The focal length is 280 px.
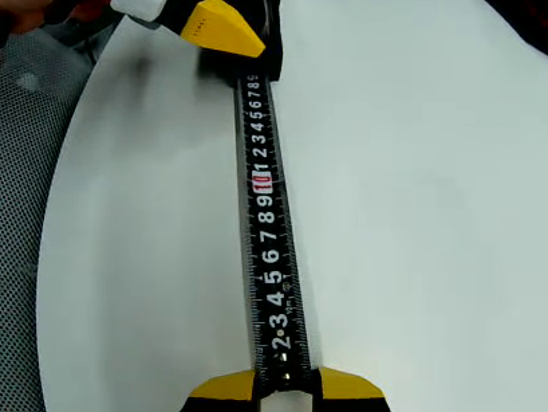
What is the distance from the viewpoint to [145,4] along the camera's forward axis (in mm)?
128

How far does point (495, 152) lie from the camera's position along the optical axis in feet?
0.524

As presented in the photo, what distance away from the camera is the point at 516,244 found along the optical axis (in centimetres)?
13.2

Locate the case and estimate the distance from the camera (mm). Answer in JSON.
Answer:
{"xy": [251, 0], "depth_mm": 153}

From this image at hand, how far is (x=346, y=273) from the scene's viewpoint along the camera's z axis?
138 millimetres

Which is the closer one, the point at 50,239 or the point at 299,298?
the point at 299,298

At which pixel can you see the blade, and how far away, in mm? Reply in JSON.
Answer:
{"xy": [267, 224], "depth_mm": 131}

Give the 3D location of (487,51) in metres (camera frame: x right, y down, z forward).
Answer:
(0.228, -0.177, 0.211)

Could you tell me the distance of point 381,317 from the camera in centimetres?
12.7

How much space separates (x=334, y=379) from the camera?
88 mm

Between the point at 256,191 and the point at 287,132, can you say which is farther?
the point at 287,132

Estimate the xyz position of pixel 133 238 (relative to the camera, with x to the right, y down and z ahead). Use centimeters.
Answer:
(-8.5, 1.8, 15.6)

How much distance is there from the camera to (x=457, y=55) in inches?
8.06

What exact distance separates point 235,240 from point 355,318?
0.074m

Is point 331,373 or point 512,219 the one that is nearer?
point 331,373

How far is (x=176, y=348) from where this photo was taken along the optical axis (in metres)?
0.129

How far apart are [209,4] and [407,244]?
0.182 metres

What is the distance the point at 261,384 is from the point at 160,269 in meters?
0.086

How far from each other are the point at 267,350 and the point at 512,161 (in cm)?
21.1
